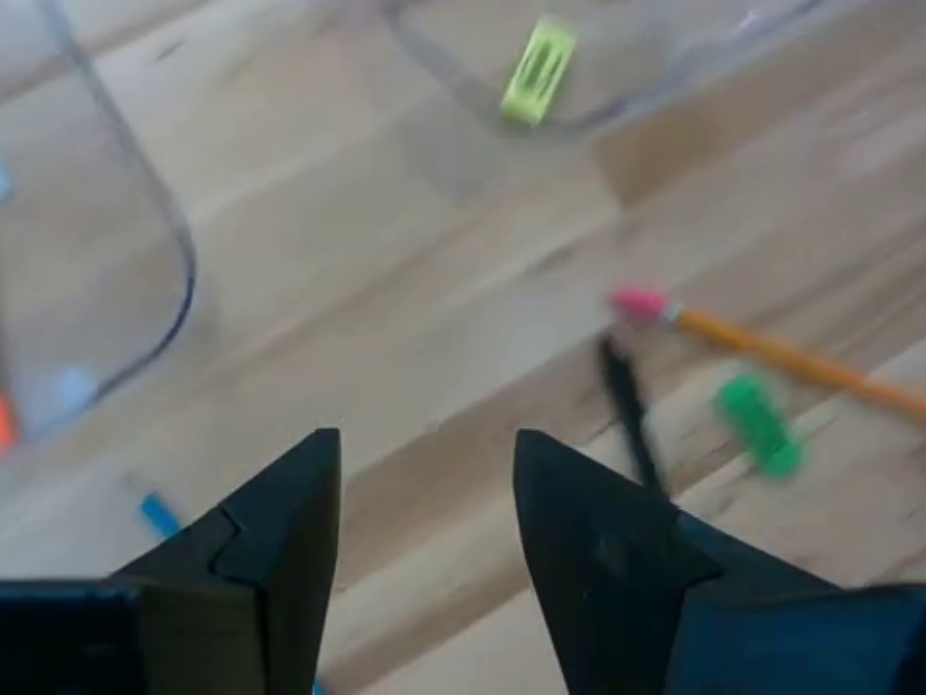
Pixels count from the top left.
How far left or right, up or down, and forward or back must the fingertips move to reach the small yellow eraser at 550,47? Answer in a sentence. 7.3 cm to the right, 9.3 cm up and 24.4 cm forward to get there.
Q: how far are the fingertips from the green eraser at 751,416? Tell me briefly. 26.1 cm from the fingertips.
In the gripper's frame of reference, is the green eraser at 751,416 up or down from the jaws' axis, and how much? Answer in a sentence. The gripper's vertical error to the green eraser at 751,416, expressed in its own frame, is 7.8 cm down.
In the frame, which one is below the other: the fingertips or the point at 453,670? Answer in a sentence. The point at 453,670 appears below the fingertips in the frame.
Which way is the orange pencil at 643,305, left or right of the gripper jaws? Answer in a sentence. The answer is right.
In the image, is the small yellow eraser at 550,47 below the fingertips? No.
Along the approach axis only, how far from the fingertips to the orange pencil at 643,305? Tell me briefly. Looks like 19.8 cm.
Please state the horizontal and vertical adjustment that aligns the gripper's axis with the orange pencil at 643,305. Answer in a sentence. Aligning the claw with the orange pencil at 643,305 in the gripper's own frame takes 11.7 cm to the right and 2.7 cm down.
